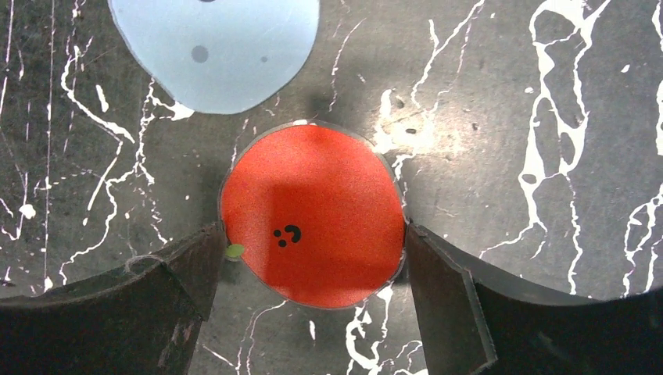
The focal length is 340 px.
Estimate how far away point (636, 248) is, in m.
0.153
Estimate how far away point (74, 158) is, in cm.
14.9
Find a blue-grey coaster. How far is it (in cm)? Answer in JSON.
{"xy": [214, 46], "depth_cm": 13.8}
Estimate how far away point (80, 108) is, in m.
0.145
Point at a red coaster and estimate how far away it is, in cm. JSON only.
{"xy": [313, 215], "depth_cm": 14.5}
